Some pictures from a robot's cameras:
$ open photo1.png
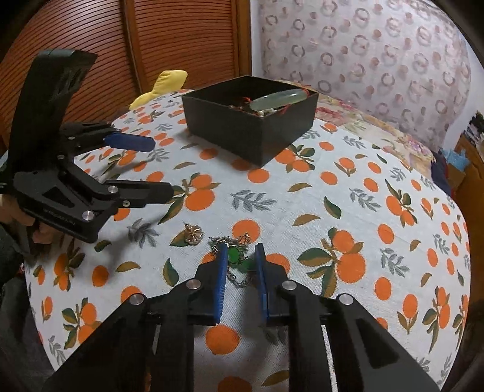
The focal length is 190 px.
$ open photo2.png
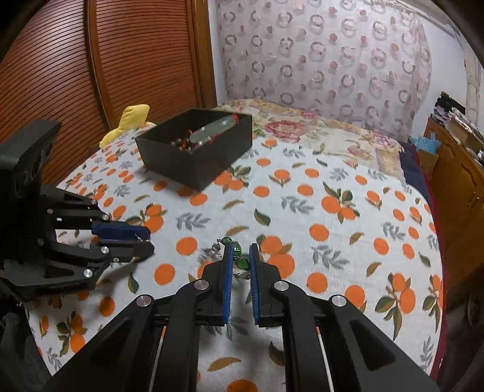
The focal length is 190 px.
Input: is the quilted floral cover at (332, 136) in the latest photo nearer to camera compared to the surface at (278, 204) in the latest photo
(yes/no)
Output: No
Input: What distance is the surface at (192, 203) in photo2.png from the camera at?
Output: Approx. 21.1 centimeters
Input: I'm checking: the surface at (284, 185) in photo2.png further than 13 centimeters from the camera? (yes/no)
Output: Yes
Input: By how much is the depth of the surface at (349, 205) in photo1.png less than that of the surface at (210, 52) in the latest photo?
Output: 147.1 centimeters
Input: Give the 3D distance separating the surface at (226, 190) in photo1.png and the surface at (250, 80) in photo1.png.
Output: Approx. 20.6 centimeters
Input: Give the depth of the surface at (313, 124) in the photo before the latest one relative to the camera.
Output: Approx. 25.1 centimeters
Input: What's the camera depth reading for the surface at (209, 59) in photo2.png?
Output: Approx. 166.2 centimeters
